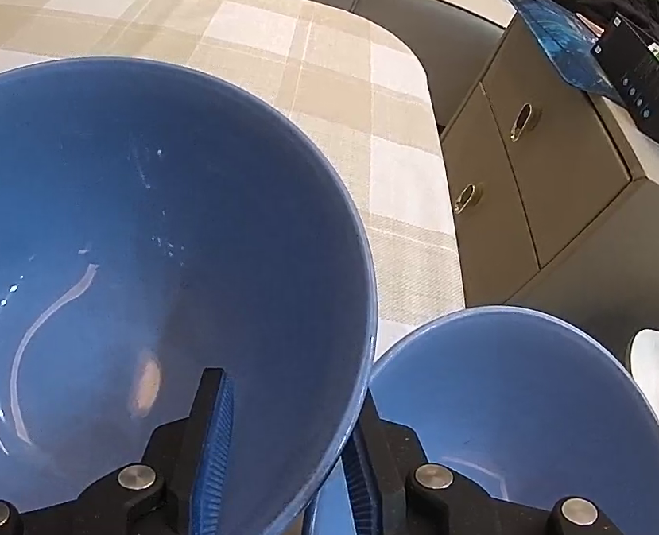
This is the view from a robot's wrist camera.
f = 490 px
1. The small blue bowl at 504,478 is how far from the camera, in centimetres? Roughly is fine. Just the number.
20
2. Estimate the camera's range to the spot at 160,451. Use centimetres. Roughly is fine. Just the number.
8
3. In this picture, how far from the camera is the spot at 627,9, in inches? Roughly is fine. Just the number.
35
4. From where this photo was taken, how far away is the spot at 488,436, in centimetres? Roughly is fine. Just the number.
20
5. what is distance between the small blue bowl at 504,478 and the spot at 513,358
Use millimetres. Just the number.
64
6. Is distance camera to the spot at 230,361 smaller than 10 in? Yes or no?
Yes.
